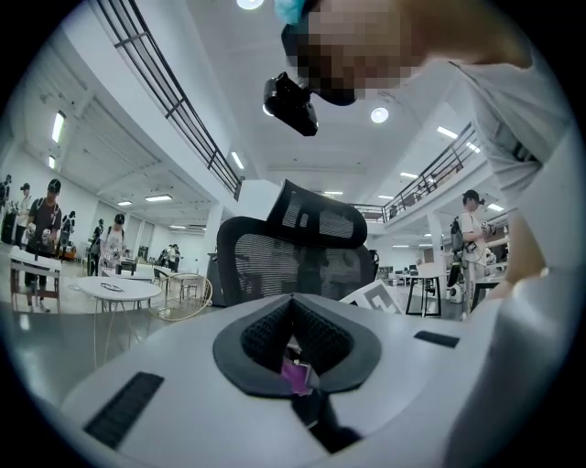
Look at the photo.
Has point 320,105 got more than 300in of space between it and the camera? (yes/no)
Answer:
No
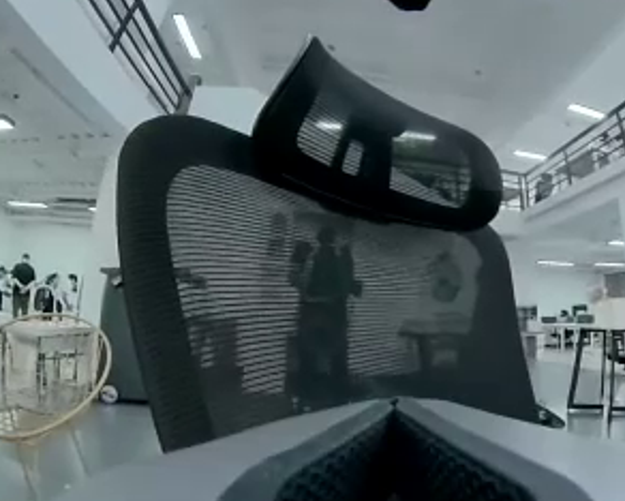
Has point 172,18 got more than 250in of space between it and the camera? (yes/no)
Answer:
No
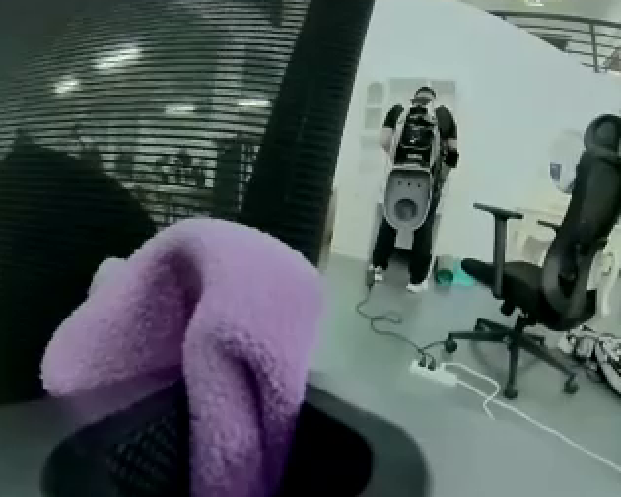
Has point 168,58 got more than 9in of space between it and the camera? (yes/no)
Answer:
No
